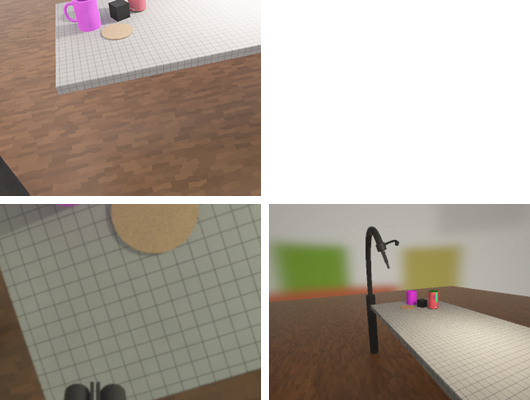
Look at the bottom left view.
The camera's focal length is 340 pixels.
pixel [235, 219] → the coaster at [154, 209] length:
9.5 cm.
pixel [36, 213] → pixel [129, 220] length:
11.5 cm.
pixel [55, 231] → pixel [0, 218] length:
7.0 cm.
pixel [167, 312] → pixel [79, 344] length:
11.5 cm.
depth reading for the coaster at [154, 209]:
40.7 cm.
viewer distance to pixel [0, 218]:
40.3 cm.
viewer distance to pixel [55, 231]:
40.8 cm.
